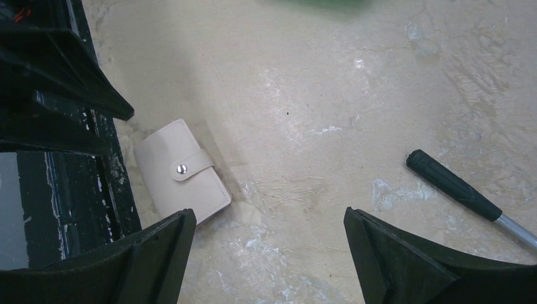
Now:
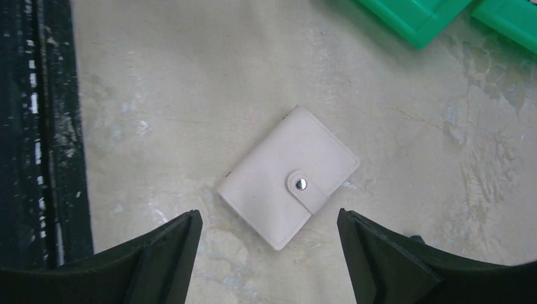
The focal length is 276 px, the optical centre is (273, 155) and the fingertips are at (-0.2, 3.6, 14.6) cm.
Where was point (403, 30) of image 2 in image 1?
out of view
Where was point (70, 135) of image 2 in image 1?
[120, 169]
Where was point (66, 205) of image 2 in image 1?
[126, 219]
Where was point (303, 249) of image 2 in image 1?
[309, 197]
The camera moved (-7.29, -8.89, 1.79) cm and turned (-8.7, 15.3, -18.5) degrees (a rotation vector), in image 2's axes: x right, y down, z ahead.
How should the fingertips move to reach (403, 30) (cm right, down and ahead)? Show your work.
Same point in image 1: out of view, so can't triangulate
Estimated depth: about 25.2 cm
Right of the camera: about 12.0 cm
Down from the camera: about -11.5 cm
Offset = (right, down, depth) - fingertips = (12.0, -11.5, 25.2) - (-0.2, 3.6, 14.6) = (12.2, -15.1, 10.6) cm
Between the fingers? no
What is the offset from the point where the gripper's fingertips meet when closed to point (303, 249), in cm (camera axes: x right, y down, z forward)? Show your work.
Same point in image 1: (309, 197)
Lens distortion: small
Corrected for the turn = (309, 197) rotated by (8.7, -15.3, 18.5) degrees = (228, 153)
Parallax in y = 153 - 249 = -96 px
Pixels from centre = 153 - 155 = -2 px
Depth = (focal length * move down - pixels from centre * move ahead) / parallax = (276 * (-8.89) - (-2) * 1.79) / (-96) = (-2453.64 - (-3.58)) / (-96) = -2450.06 / (-96) = 25.5 cm
Right of the camera = (x - centre x) * depth / focal length = (303 - 273) * 25.5 / 276 = 2.8 cm
Down from the camera = (y - centre y) * depth / focal length = (249 - 155) * 25.5 / 276 = 8.7 cm
Offset = (right, down, depth) - fingertips = (2.8, 8.7, 25.5) - (-0.2, 3.6, 14.6) = (3.0, 5.1, 10.9) cm
Between the fingers? no
